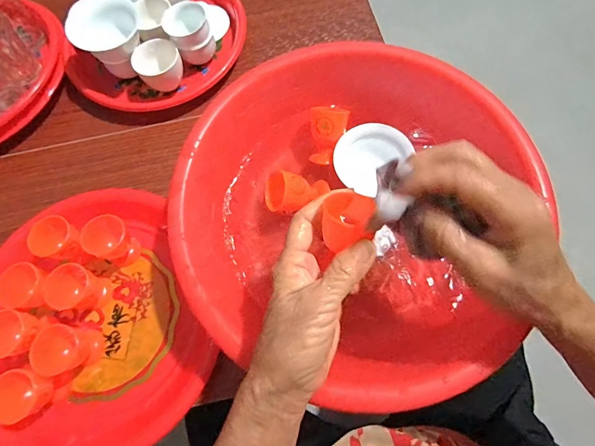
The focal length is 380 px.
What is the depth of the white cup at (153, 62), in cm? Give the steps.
Endpoints: (159, 37), (159, 92)
Actual size ≈ 7.0 cm
Size in pixels = 92 - 37 = 55 px
Depth = focal length * actual size / size in pixels = 380 * 7.0 / 55 = 48.4 cm
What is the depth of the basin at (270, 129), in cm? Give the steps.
Endpoints: (168, 223), (559, 223)
Actual size ≈ 37.9 cm
Size in pixels = 559 - 168 = 391 px
Depth = focal length * actual size / size in pixels = 380 * 37.9 / 391 = 36.8 cm
